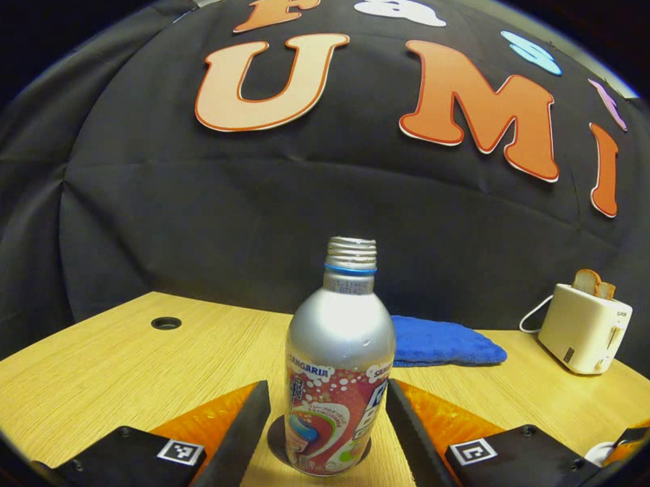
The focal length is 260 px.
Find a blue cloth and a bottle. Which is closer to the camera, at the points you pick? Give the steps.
Blue cloth: pixel (431, 342), depth ≈ 34.6 cm
Bottle: pixel (339, 360), depth ≈ 10.8 cm
Comparison: 10.8 < 34.6
Closer to the camera: bottle
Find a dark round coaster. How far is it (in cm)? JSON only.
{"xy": [275, 435], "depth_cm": 17.7}
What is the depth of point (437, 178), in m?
0.36
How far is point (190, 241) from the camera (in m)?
0.41
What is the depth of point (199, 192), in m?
0.38
